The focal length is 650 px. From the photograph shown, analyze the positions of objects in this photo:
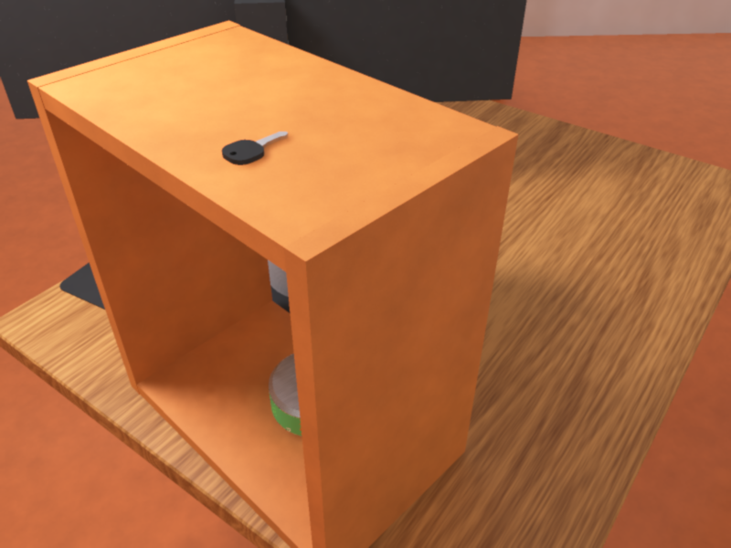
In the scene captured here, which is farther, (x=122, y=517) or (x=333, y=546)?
(x=122, y=517)

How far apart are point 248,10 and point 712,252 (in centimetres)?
63.8

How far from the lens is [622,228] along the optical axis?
2.864 ft

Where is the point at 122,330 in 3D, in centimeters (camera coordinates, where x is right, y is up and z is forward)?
(-22.1, -5.1, 59.6)

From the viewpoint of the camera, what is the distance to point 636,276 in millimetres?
797

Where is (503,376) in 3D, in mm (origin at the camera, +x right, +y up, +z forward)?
(142, -106, 671)

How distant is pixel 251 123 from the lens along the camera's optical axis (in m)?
0.405

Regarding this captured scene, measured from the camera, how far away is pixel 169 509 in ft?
4.365

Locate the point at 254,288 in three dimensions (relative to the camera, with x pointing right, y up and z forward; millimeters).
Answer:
(-119, -15, 703)

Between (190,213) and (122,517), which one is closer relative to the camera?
(190,213)

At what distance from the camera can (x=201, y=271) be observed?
63.5 cm

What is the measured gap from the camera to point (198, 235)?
611 mm

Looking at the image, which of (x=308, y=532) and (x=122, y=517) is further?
(x=122, y=517)

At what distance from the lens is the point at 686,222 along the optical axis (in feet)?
2.903

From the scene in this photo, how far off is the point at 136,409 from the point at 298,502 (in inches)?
7.91

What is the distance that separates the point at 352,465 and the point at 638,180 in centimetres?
72.5

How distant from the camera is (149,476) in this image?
138.9 centimetres

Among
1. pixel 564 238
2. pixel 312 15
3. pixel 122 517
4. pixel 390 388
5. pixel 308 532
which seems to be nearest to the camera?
pixel 390 388

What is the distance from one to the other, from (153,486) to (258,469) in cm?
92.1

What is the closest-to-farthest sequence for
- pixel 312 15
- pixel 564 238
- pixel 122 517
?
pixel 312 15 → pixel 564 238 → pixel 122 517

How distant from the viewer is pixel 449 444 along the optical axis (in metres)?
0.558

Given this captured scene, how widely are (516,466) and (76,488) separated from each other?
1.109 m

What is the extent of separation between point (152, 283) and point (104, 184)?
11.4cm
